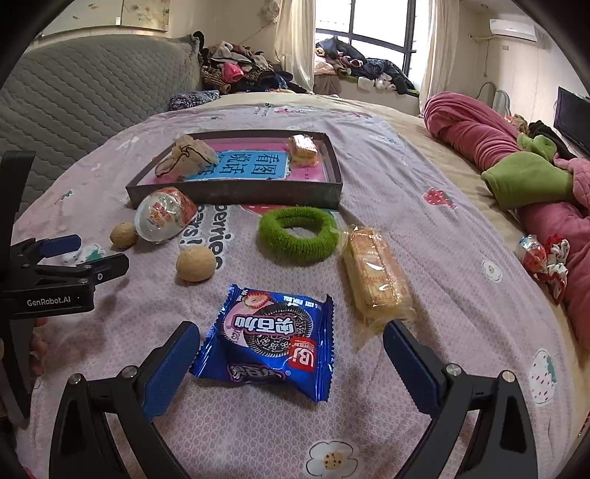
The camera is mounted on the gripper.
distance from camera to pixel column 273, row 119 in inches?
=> 21.1in
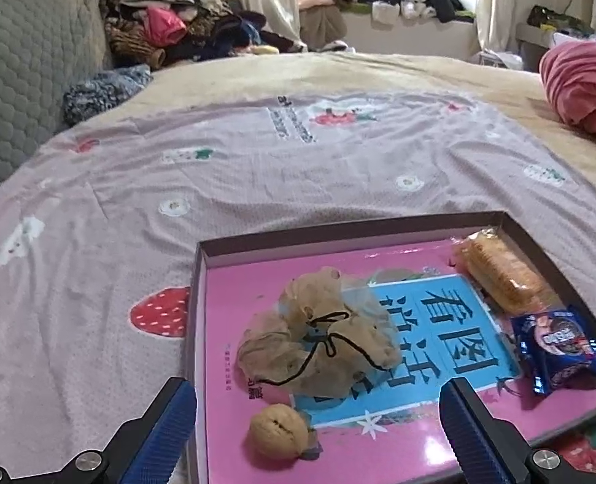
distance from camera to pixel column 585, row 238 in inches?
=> 13.8in
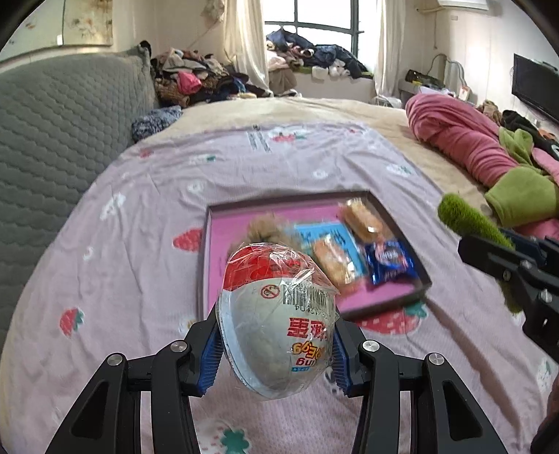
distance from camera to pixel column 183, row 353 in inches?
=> 2.6in
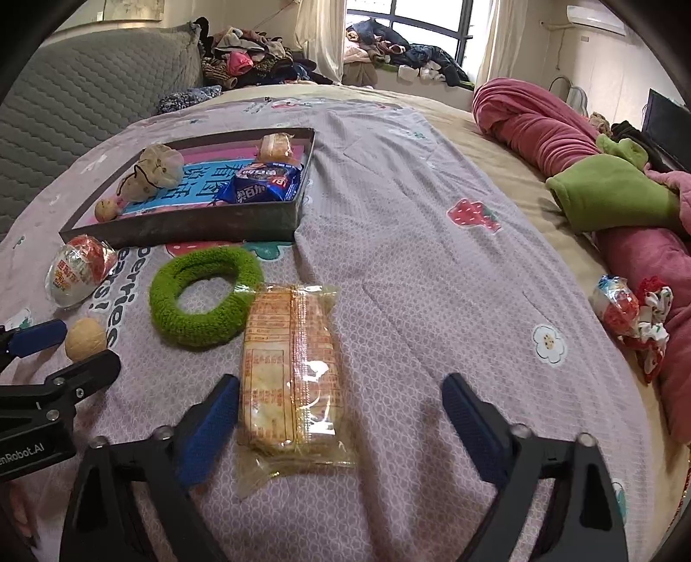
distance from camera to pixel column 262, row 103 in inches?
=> 22.4in
